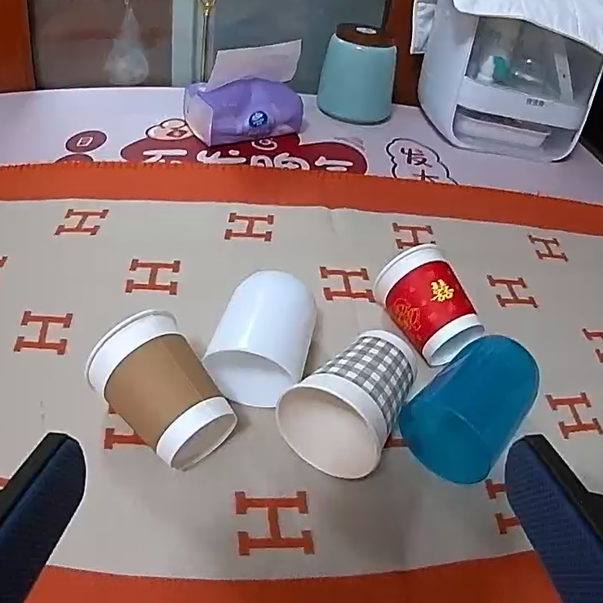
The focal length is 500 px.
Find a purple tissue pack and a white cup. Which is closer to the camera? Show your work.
Purple tissue pack: pixel (243, 110), depth ≈ 59.9 cm
White cup: pixel (257, 353), depth ≈ 30.9 cm
Comparison: 30.9 < 59.9
Answer: white cup
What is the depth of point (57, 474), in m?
0.095
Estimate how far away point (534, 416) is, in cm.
36.0
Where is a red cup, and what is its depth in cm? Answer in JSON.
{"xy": [420, 290], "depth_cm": 37.2}
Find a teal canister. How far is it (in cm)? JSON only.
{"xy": [356, 81], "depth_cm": 66.0}
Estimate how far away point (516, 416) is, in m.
0.312
